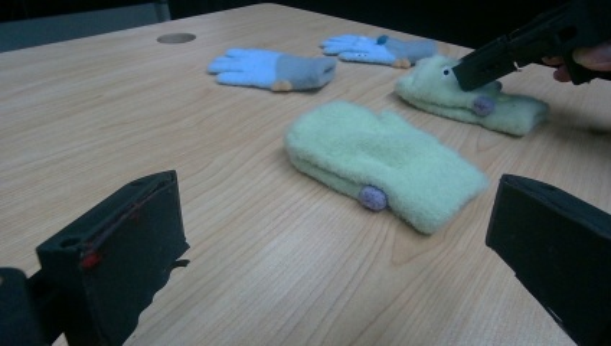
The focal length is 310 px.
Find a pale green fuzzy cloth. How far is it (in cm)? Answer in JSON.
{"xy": [355, 147], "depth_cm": 18.4}
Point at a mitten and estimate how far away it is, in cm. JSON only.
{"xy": [277, 71], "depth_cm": 30.3}
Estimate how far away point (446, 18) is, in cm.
47.8
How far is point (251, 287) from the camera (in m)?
0.14
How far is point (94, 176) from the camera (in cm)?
19.2
